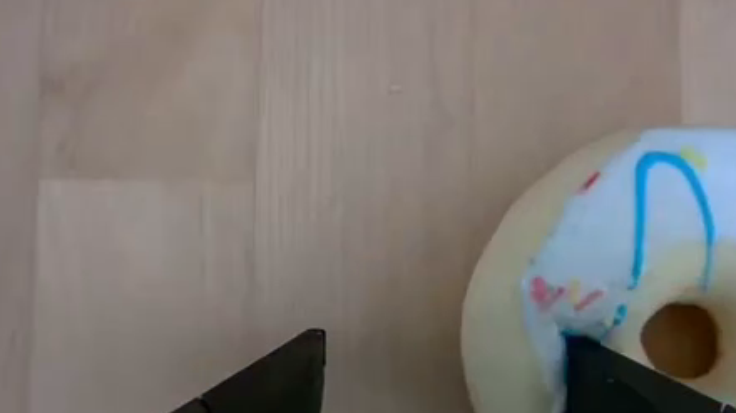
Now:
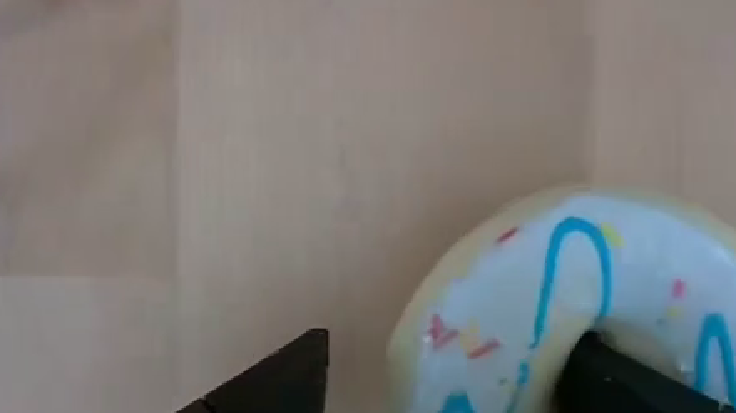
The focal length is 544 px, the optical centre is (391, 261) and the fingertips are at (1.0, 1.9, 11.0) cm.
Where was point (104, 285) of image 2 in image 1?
[175, 191]
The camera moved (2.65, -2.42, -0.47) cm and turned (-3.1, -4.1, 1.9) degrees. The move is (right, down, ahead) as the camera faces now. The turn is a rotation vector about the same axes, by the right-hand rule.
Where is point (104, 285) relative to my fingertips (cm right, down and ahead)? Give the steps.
Match in image 1: (175, 191)
Lens distortion: small
Without the rotation = (175, 191) rotated by (3.1, 4.1, -1.9) degrees = (215, 169)
Shift in y = 169 - 285 = -116 px
Pixels from centre = 169 - 261 = -92 px
Depth = (focal length * move down - pixels from centre * move ahead) / shift = (544 * (-2.42) - (-92) * (-0.47)) / (-116) = (-1316.48 - 43.24) / (-116) = -1359.72 / (-116) = 11.7 cm
Right of the camera = (x - centre x) * depth / focal length = (104 - 391) * 11.7 / 544 = -6.2 cm
Down from the camera = (y - centre y) * depth / focal length = (285 - 261) * 11.7 / 544 = 0.5 cm
From the fingertips = (right, down, depth) - fingertips = (-6.2, 0.5, 11.7) - (1.0, 1.9, 11.0) = (-7.2, -1.4, 0.7) cm
Would the fingertips close on that exact spot? no
